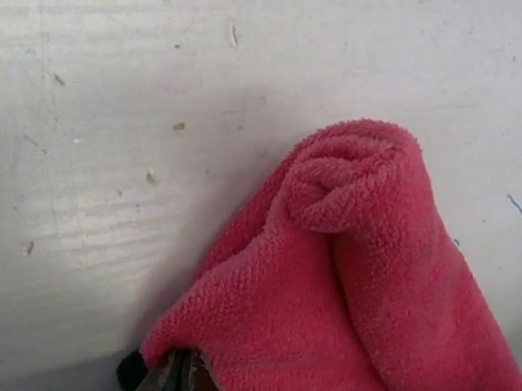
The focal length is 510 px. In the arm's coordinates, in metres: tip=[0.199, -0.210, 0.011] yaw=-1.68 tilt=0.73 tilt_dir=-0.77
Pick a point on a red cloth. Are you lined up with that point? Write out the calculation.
Red cloth: at (337, 316)
Where the gripper would land, going straight down: (175, 348)
Error right in the image ≈ 0.046 m
Error up in the image ≈ 0.008 m
Image right, in the arm's axes = (cos(yaw), sin(yaw)) = (cos(-1.68), sin(-1.68)) = (-0.109, -0.994)
Image up, in the arm's axes = (-sin(yaw), cos(yaw)) = (0.994, -0.109)
Move = error right × image right + error up × image up = 0.046 × (-0.109, -0.994) + 0.008 × (0.994, -0.109) = (0.003, -0.047) m
Goal = tip + move = (0.199, -0.210) + (0.003, -0.047) = (0.202, -0.257) m
Distance to move = √(0.003² + (-0.047)²) = 0.047 m
Lined up (within 0.02 m)? 0.047 ≥ 0.02, so no
